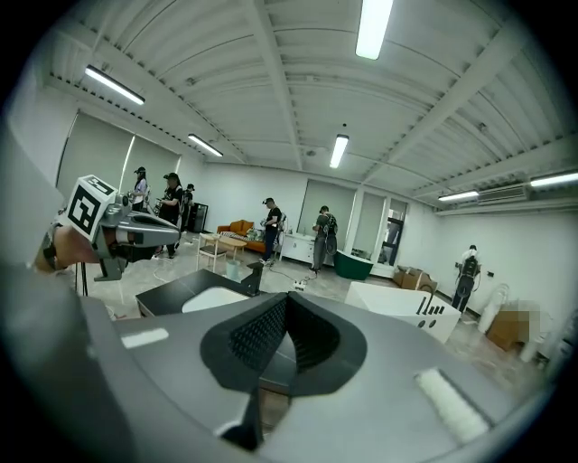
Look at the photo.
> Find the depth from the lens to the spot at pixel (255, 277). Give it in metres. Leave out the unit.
0.68
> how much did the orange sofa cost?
i can't tell the sofa's price from a photo.
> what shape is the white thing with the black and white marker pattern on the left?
it's shaped like a cube.
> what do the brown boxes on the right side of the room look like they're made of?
cardboard
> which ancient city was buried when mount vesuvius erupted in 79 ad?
pompeii was buried by that eruption, along with nearby herculaneum.
